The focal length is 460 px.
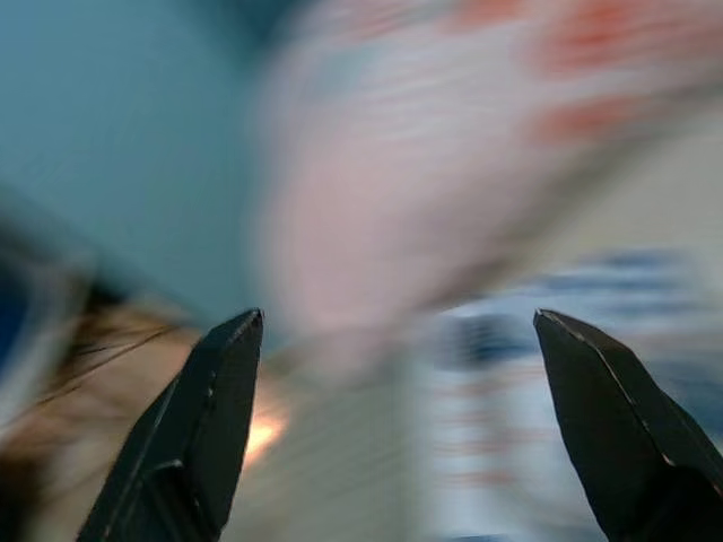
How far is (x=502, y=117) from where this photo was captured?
0.184 metres

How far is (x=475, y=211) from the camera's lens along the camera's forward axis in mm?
197

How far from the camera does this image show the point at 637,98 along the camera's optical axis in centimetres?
18.3

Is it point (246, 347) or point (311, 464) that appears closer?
point (246, 347)

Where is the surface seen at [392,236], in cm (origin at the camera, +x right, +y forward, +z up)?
(1.4, 20.4, 1.3)

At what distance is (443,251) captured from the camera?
204 mm

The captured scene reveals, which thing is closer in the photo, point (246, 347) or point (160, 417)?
point (160, 417)

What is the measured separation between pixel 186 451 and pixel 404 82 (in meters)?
0.175

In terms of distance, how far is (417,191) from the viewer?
19.7cm

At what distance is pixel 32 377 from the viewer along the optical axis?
737 millimetres

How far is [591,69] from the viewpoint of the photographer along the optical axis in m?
0.176

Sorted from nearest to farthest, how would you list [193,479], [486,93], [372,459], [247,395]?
[193,479]
[247,395]
[486,93]
[372,459]

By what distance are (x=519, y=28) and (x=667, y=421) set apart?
0.161 metres

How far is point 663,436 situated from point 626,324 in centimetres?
11.1

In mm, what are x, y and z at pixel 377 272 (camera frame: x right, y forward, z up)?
(8, 210, -3)

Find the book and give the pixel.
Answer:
(497, 429)

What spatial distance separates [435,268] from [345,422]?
0.726 m

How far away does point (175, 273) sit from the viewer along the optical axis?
2.656 feet
